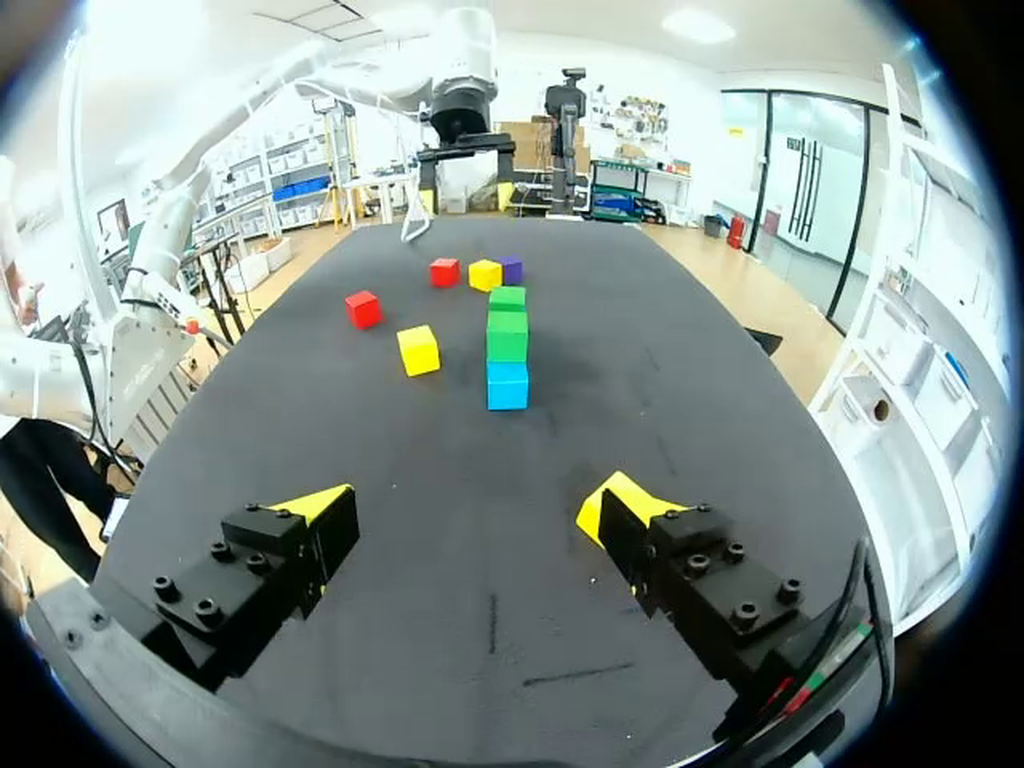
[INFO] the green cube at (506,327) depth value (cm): 24.7
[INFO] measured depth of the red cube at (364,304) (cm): 34.8
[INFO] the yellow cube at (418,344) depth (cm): 28.2
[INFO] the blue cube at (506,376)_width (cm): 2.9
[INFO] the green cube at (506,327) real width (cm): 2.9
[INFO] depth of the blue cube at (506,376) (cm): 25.0
